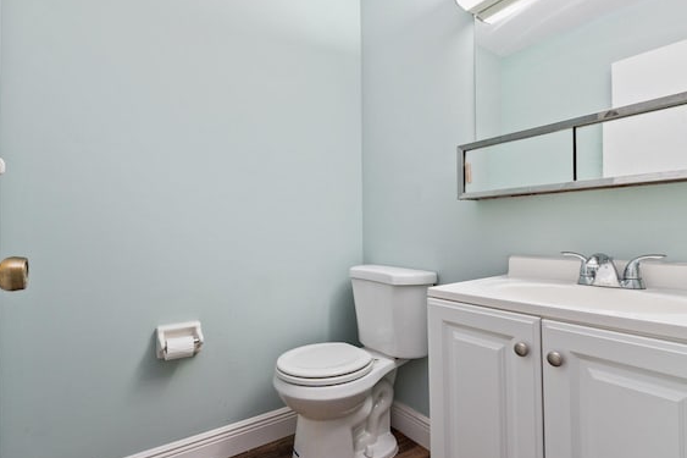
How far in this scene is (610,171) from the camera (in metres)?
1.10

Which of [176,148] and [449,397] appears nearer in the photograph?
[449,397]

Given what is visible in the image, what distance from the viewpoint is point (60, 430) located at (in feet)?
3.90

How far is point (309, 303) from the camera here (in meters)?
1.77

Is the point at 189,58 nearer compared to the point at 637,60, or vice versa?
the point at 637,60

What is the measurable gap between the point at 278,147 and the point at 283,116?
0.15 meters

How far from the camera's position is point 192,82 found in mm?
1453

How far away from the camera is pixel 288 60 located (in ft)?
5.62

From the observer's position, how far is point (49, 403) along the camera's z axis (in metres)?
1.17

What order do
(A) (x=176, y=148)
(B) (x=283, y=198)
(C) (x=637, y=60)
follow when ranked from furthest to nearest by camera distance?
1. (B) (x=283, y=198)
2. (A) (x=176, y=148)
3. (C) (x=637, y=60)

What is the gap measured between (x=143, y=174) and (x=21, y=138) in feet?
1.22

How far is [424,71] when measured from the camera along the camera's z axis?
1651mm

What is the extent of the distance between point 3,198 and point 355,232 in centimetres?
145

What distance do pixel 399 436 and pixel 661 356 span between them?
1.29m

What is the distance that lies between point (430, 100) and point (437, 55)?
7.5 inches

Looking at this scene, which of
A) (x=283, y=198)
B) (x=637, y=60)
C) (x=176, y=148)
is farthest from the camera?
(x=283, y=198)

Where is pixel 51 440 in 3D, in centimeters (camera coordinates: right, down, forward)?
(-100, 72, 117)

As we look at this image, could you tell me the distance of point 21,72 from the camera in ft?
3.68

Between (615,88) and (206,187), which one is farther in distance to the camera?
(206,187)

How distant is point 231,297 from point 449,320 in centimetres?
94

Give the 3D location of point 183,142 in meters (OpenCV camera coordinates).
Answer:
(-0.66, -0.36, 1.43)

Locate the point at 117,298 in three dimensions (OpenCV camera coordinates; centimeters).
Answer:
(-85, 26, 129)

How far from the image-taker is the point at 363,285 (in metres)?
1.67
